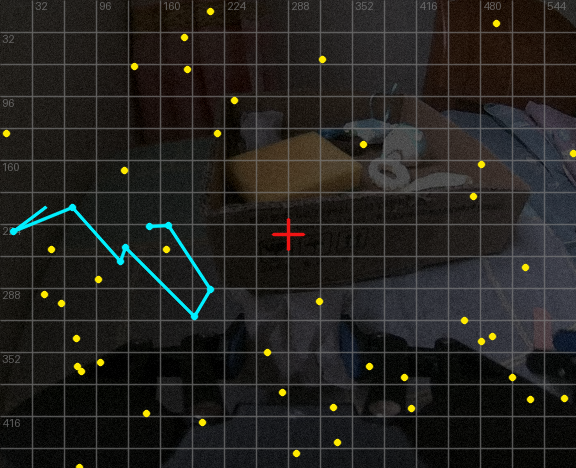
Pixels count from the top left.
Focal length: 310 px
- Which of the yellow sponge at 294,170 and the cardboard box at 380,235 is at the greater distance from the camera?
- The yellow sponge
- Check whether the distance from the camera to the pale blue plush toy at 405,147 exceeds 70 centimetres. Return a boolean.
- False
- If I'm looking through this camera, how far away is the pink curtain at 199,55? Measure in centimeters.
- About 54.2 centimetres
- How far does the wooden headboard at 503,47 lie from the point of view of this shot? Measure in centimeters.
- About 79.9 centimetres
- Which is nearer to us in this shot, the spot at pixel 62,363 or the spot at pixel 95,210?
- The spot at pixel 62,363
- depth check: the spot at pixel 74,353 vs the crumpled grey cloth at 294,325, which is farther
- The spot at pixel 74,353
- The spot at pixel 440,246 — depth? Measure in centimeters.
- About 21.2 centimetres
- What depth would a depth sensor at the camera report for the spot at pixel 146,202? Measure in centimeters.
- About 29.4 centimetres
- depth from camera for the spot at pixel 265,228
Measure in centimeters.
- About 17.1 centimetres
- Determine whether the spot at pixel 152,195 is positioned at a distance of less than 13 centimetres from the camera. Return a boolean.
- False
